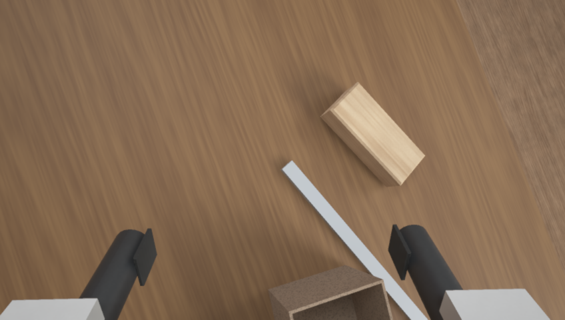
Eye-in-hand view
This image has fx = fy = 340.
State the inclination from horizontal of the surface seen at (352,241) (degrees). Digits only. 0
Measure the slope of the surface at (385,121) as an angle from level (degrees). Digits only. 0
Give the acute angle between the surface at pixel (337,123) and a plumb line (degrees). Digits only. 1
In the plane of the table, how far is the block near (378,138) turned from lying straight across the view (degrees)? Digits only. 44
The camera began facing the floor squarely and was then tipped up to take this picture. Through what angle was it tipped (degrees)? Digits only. 17
